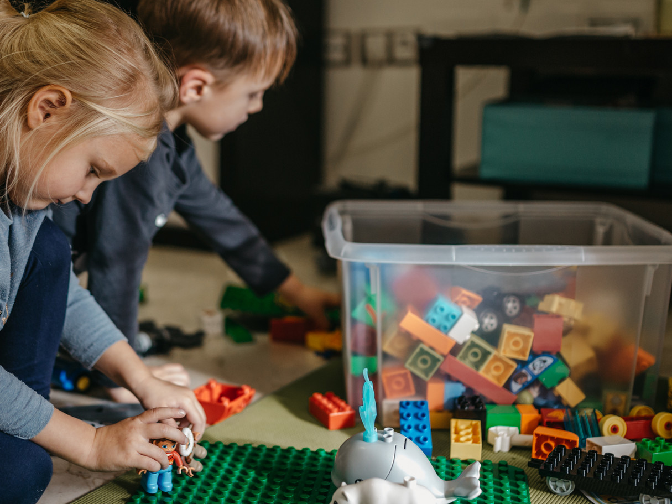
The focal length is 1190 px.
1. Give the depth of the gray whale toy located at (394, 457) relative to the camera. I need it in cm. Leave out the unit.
106
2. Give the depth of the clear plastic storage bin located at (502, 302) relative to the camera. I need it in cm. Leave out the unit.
128
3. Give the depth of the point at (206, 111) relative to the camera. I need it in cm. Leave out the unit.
139
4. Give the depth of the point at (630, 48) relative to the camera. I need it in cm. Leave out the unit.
171
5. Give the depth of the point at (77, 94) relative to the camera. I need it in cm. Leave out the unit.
106
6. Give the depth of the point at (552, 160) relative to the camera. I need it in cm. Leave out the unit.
179
